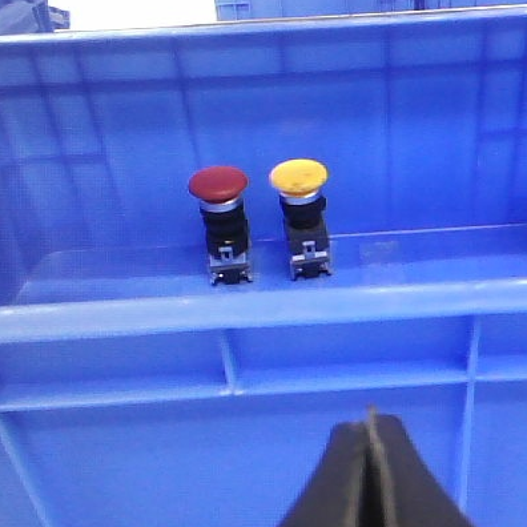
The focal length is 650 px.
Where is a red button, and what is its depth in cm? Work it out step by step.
Position in the image: (220, 185)
Endpoints: (189, 184), (248, 184)
Apparent size = 248 - 189 = 59 px
Real size ≈ 3.8 cm
Distance from the camera = focal length * real size / apparent size = 650 * 3.8 / 59 = 41.9 cm
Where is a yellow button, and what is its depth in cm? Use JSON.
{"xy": [300, 178], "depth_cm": 43.6}
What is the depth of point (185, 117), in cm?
45.9
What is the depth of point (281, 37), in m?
0.432
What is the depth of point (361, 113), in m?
0.464
